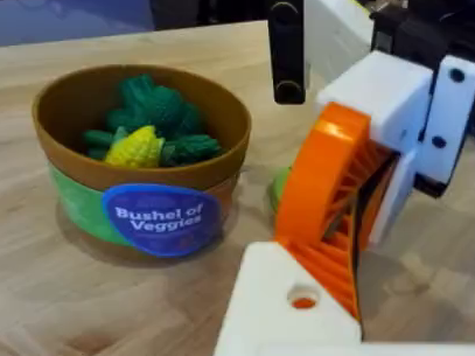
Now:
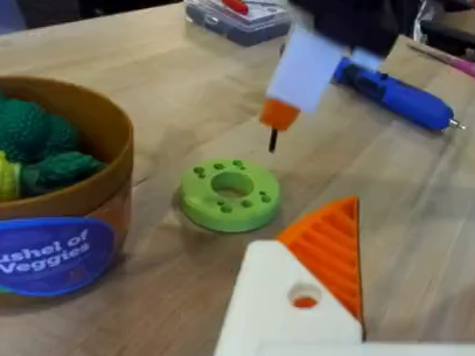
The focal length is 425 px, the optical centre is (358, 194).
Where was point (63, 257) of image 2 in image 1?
[180, 224]
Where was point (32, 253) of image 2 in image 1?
[158, 216]
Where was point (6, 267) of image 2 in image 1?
[136, 224]
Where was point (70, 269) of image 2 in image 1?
[182, 235]
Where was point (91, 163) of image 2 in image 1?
[215, 147]
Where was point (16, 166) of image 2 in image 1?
[161, 140]
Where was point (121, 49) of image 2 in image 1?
[238, 54]
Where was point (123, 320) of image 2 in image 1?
[216, 289]
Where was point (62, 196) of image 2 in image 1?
[192, 170]
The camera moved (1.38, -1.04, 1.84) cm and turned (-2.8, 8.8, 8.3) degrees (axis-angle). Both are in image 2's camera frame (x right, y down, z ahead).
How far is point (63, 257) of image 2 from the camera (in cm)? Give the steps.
Match in image 1: (180, 224)
Lens distortion: small
With the camera's turn undone = (180, 224) rotated by (2.8, -8.8, -8.3) degrees = (104, 237)
Disparity in x = 104 - 63 = 41 px
Pixels from centre = 104 - 358 = -254 px
Depth = (focal length × move right - pixels from centre × move ahead) / disparity = (425 × 1.38 - (-254) × 1.84) / 41 = (586.5 - (-467.36)) / 41 = 1053.86 / 41 = 25.7 cm
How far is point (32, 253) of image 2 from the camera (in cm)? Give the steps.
Match in image 1: (158, 216)
Lens distortion: small
With the camera's turn undone = (158, 216) rotated by (2.8, -8.8, -8.3) degrees = (77, 232)
Disparity in x = 77 - 32 = 45 px
Pixels from centre = 77 - 358 = -281 px
Depth = (focal length × move right - pixels from centre × move ahead) / disparity = (425 × 1.38 - (-281) × 1.84) / 45 = (586.5 - (-517.04)) / 45 = 1103.54 / 45 = 24.5 cm
